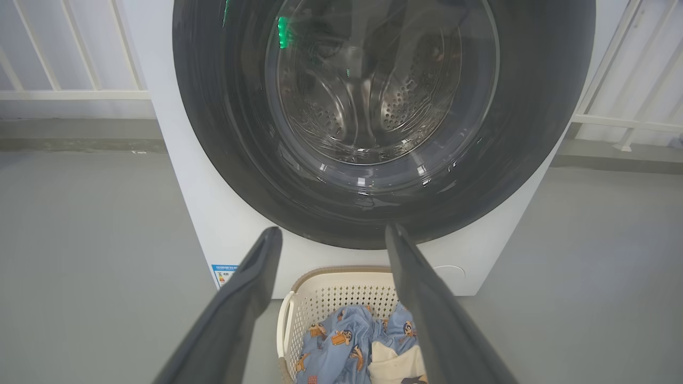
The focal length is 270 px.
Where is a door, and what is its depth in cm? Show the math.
Location: (534, 133)
Edge pixels: (191, 124), (566, 124)
Size in the image = 566 - 191 = 375 px
Actual size ~ 45.9 cm
Distance from the camera = focal length * actual size / size in the image = 270 * 45.9 / 375 = 33.0 cm
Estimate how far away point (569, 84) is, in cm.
29.1
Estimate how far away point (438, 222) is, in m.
0.400
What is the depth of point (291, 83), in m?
0.348
